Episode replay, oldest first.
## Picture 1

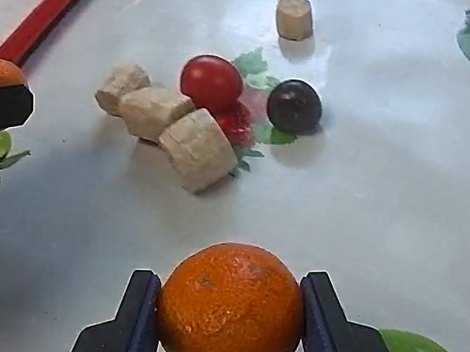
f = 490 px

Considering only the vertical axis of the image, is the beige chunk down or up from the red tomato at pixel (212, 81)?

Down.

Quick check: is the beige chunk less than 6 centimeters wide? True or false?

True.

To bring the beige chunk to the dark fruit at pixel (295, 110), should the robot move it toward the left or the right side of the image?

Right.

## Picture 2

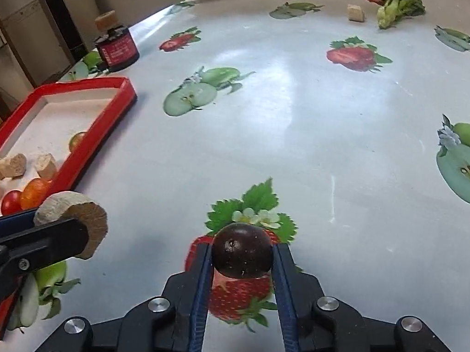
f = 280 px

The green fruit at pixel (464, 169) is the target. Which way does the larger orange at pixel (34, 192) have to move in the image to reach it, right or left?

Right.

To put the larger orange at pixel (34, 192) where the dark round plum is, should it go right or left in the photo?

Right.

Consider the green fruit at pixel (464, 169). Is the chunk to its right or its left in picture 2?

Left.

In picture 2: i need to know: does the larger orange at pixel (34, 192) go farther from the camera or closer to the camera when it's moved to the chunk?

Closer.

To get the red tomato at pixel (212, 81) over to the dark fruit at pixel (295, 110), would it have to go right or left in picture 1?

Right.

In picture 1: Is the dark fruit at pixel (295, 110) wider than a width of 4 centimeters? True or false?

False.

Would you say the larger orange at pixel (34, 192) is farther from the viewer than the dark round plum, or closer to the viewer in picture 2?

Farther.

